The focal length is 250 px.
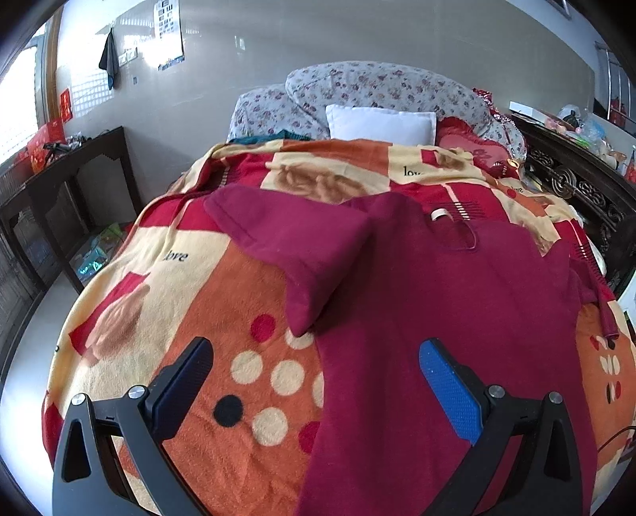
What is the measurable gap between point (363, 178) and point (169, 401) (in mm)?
461

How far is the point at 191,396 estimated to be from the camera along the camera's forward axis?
80 millimetres

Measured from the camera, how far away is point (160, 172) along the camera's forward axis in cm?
129.8

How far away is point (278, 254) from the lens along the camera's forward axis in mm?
227

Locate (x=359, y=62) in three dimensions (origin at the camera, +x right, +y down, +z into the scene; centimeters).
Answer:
(17.1, -82.2, 71.3)

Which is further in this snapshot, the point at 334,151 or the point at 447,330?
the point at 334,151

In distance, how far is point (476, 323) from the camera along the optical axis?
212mm

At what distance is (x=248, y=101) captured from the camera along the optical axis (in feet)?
2.576

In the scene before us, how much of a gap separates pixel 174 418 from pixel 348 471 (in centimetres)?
15.2

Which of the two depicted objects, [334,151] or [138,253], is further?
[334,151]

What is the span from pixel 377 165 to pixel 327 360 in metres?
0.453

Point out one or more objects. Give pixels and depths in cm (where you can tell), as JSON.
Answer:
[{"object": "patterned bed blanket", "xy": [207, 310], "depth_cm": 25.3}, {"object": "white pillow", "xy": [378, 123], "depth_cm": 71.5}, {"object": "dark wooden table", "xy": [64, 187]}, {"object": "red cushion", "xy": [473, 147], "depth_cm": 71.5}]

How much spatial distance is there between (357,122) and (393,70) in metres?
0.325

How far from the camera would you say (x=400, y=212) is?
1.026 ft

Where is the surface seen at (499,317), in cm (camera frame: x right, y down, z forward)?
(19.9, 5.4, 21.0)

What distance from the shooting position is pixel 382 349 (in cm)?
21.7

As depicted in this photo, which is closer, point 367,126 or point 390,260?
point 390,260

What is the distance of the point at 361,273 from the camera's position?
0.252m
